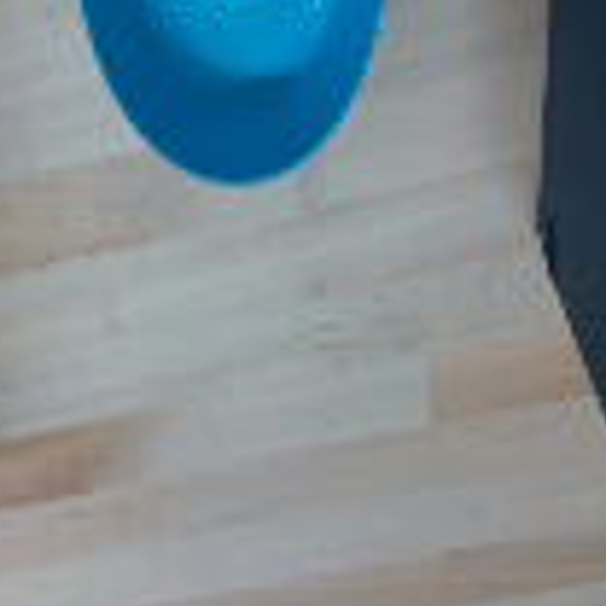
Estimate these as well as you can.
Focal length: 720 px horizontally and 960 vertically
The surface at (544,591) lies at roughly 44.6 centimeters from the camera.
The estimated depth of the surface at (399,439) from the camera is 40.7 centimeters.
The distance from the camera to the blue bowl at (230,37) is 33.2 centimeters.
